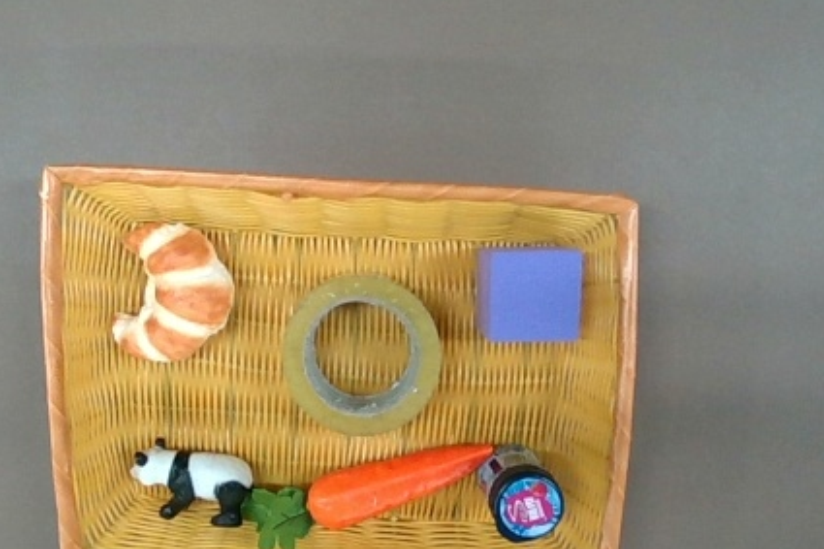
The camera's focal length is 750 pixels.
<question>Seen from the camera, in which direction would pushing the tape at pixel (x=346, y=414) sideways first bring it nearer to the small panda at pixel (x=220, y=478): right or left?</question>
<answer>left</answer>
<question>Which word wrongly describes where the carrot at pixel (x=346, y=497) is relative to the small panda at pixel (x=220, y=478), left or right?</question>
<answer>left</answer>
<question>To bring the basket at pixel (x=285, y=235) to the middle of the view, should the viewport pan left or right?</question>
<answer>left</answer>
